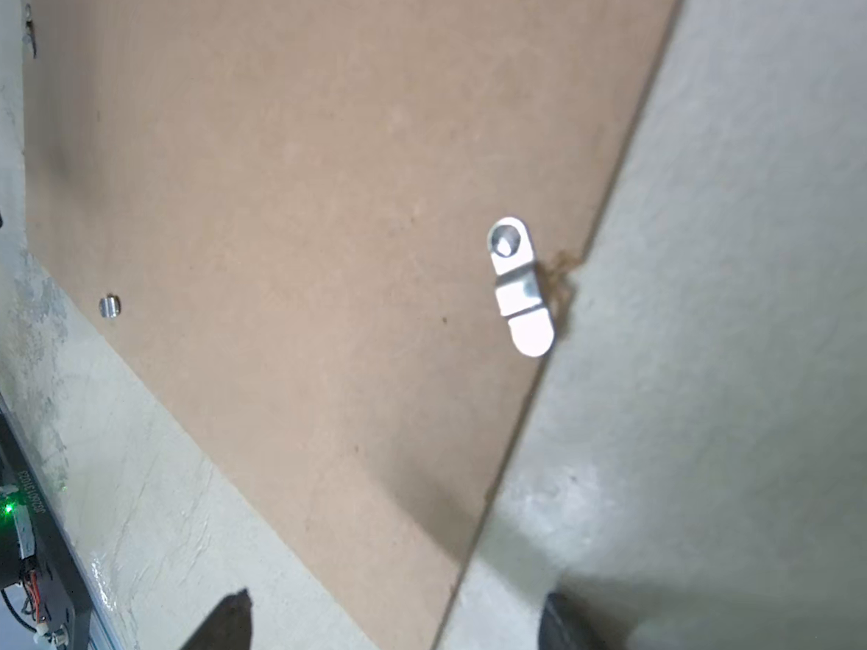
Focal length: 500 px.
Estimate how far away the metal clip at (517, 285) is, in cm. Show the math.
Physical size ≈ 2.4 cm
Edge pixels: (500, 220), (537, 356)
Size in pixels = sqrt((537 - 500)^2 + (356 - 220)^2) = 141 px
Distance from the camera = focal length * physical size / size in pixels = 500 * 2.4 / 141 = 8.5 cm
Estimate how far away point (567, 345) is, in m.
0.087
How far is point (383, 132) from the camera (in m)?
0.106
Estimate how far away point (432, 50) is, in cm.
9.5
